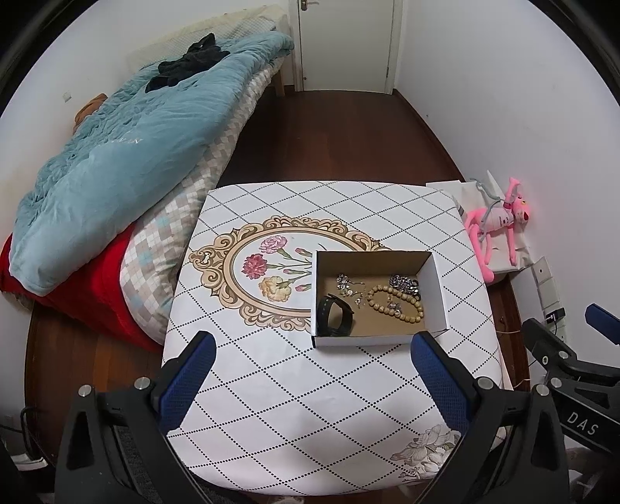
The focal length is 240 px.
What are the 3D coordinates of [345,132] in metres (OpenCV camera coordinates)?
(0.217, -0.859, 1.386)

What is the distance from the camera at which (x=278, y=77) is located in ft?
5.26

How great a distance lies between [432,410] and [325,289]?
0.26 m

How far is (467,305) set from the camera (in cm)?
34.7

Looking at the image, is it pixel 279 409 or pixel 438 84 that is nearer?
pixel 279 409

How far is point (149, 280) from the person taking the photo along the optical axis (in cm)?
37.8

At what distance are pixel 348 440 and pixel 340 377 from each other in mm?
96

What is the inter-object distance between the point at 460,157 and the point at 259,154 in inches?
45.64

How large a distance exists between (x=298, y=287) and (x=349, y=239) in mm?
127

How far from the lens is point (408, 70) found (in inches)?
54.21

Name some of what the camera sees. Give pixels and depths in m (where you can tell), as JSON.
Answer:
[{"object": "dark sparkly chain", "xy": [405, 285]}, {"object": "blue quilt", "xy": [128, 155], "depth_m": 0.351}, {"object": "open cardboard box", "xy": [362, 341], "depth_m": 0.291}, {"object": "tan beaded bracelet", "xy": [395, 304]}, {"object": "table", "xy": [302, 407], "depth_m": 0.286}, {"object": "black watch", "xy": [335, 318]}]

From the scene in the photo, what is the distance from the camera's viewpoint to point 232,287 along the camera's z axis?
1.247 feet

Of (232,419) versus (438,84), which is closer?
(232,419)

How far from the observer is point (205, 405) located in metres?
0.28

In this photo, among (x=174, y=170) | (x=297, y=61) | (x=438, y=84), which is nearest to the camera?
(x=174, y=170)

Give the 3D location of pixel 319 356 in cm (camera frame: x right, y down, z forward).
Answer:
(1.1, 13.3, 32.2)

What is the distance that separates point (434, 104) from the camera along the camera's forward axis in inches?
46.00

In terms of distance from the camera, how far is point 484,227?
70.1cm
